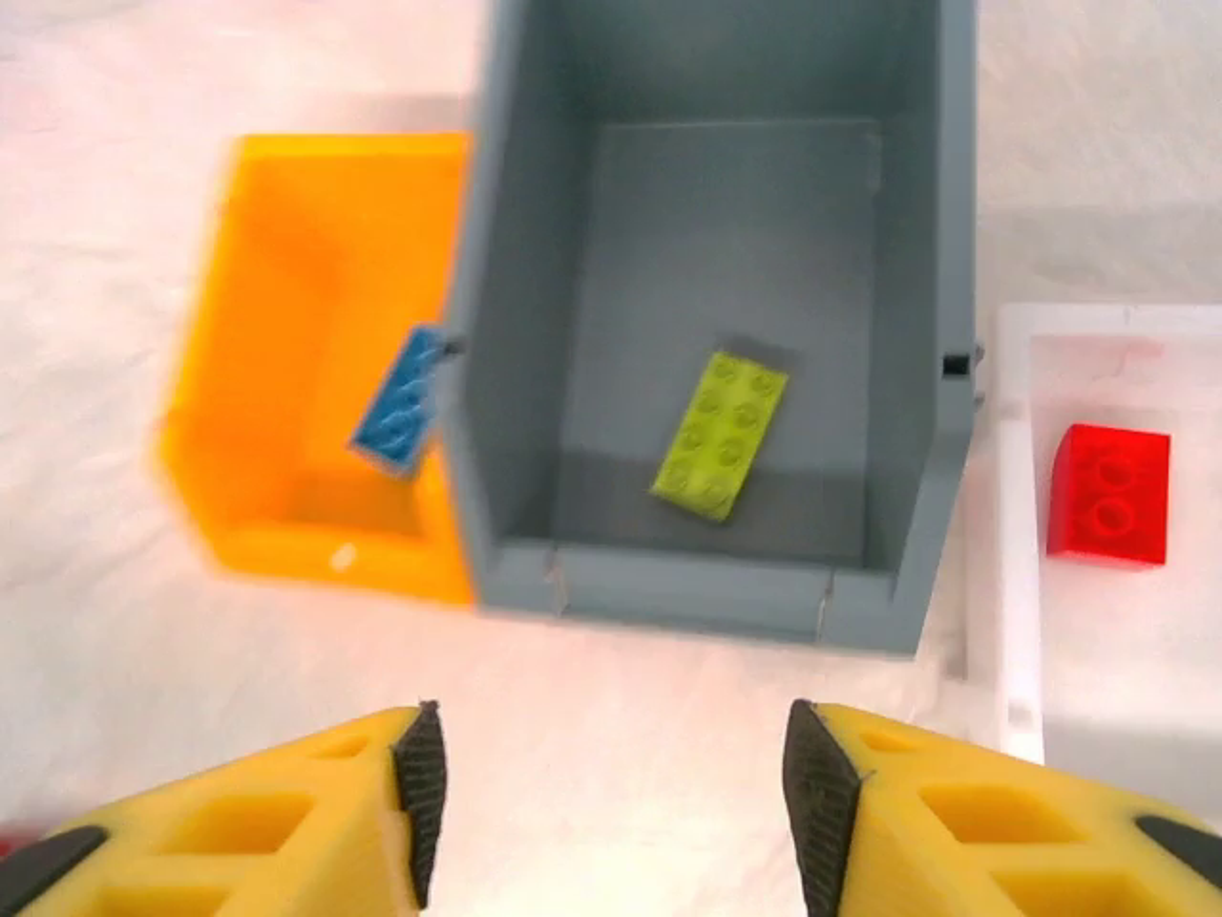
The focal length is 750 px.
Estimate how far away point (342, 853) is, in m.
0.061
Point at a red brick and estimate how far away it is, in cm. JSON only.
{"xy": [1108, 491], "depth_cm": 26.6}
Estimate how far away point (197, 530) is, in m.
0.302
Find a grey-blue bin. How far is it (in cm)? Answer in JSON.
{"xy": [514, 384], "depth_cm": 26.4}
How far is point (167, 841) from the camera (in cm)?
6.1
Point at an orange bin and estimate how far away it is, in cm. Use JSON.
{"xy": [289, 384], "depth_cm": 34.3}
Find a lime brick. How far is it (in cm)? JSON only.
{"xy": [722, 436], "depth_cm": 29.7}
